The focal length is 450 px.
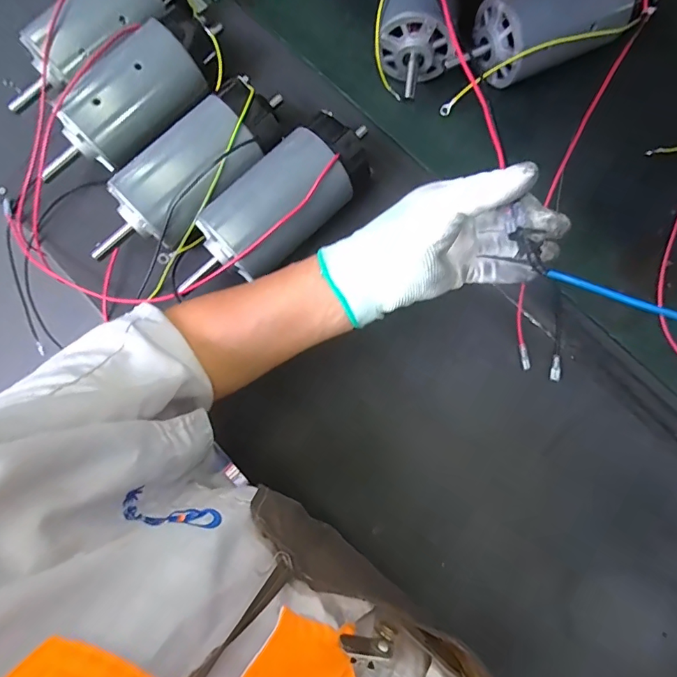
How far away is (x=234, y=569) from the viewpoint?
0.21 m

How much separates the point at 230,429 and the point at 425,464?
0.610ft

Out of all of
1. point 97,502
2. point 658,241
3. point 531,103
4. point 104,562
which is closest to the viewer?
point 104,562

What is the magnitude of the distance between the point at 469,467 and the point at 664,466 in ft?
0.56

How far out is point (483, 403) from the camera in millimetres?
435

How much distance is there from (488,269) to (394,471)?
0.668ft

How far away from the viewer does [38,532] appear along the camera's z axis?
0.17 meters

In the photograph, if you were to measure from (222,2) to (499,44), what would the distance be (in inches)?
12.10

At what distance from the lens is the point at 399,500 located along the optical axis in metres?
0.42

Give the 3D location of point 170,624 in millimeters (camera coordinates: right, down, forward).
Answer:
(-64, 109, 173)

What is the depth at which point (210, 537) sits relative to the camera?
212mm

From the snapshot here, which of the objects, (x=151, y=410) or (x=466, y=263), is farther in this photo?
(x=466, y=263)

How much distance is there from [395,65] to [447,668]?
0.52m

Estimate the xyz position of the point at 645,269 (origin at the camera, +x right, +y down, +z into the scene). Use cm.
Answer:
(30.1, -6.8, 44.5)

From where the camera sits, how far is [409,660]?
0.795ft

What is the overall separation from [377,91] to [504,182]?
0.840 ft

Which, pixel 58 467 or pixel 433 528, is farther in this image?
pixel 433 528

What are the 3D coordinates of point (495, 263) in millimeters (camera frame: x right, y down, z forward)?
(128, -61, 371)

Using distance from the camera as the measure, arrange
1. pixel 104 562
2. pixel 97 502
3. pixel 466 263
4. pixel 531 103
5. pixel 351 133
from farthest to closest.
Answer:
pixel 531 103 > pixel 351 133 > pixel 466 263 > pixel 97 502 > pixel 104 562

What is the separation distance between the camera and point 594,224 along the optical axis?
452mm

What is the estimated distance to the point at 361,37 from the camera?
50.7 centimetres

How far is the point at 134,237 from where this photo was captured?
0.46 m

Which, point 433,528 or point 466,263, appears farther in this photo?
point 433,528
